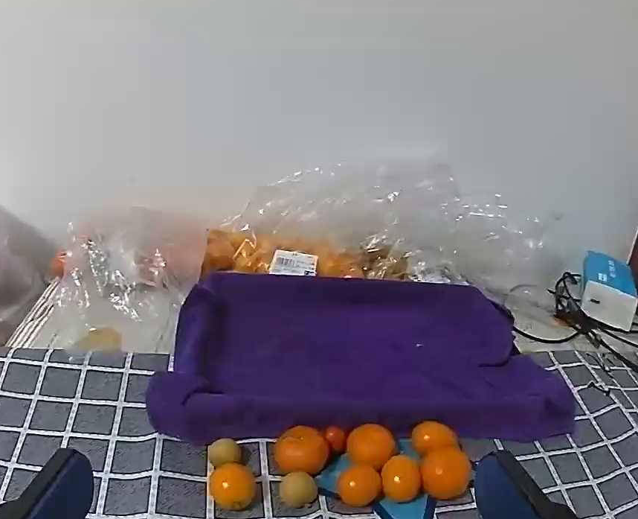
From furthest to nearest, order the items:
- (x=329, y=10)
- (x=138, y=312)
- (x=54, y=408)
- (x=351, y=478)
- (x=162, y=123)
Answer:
1. (x=162, y=123)
2. (x=329, y=10)
3. (x=138, y=312)
4. (x=54, y=408)
5. (x=351, y=478)

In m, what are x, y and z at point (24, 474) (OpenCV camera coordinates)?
(-0.231, 0.163, 0.276)

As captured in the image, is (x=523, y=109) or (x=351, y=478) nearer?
(x=351, y=478)

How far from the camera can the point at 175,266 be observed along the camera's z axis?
0.510 metres

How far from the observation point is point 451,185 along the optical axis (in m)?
0.642

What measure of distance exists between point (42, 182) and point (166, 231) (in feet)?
0.868

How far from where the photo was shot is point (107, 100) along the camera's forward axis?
57.2 centimetres

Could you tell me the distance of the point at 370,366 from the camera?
44.3cm

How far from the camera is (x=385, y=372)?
43.8 cm

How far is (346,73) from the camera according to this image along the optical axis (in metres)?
0.584

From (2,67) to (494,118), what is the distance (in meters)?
0.731

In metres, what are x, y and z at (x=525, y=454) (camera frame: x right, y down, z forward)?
(0.189, 0.167, 0.353)

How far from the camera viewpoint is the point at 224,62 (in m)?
0.566

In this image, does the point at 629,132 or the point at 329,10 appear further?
the point at 629,132

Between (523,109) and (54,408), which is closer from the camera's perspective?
(54,408)

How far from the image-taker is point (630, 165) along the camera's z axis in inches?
25.47

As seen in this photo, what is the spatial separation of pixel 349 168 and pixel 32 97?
47.9 centimetres

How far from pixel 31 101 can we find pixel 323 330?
53.8 cm

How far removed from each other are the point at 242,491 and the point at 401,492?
11.6 cm

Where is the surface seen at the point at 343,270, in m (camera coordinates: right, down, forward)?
(0.032, 0.014, 0.583)

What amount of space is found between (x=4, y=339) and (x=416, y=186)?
0.636 metres

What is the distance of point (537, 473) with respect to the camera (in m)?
0.333

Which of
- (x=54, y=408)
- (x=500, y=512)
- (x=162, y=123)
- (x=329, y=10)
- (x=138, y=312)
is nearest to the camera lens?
(x=500, y=512)
